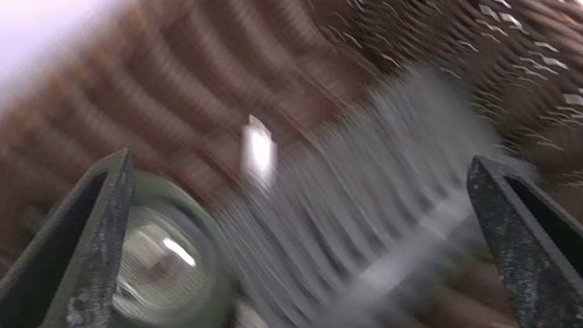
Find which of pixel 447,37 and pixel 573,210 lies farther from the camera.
Pixel 447,37.
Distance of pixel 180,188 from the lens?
27.6 cm.
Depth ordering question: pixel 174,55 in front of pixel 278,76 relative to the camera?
Yes.
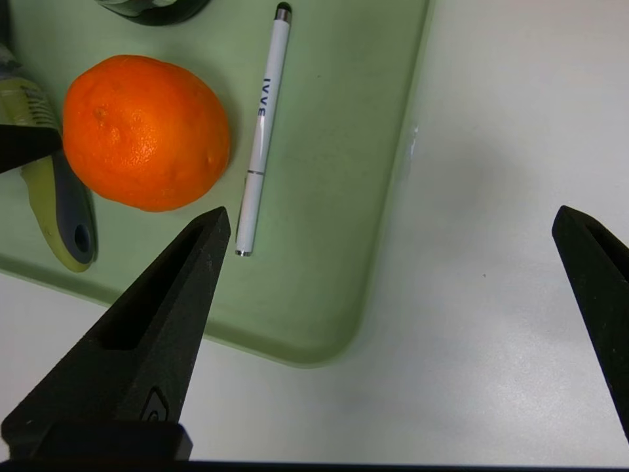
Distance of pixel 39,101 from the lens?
26.9 cm.
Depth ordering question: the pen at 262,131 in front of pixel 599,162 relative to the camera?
No.
